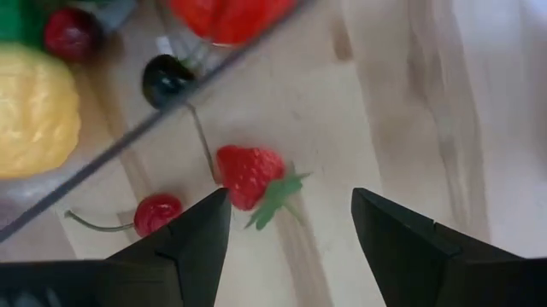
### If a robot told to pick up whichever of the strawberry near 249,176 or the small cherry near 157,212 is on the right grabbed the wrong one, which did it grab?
the small cherry

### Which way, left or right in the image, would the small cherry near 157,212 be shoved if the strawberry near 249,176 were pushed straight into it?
left

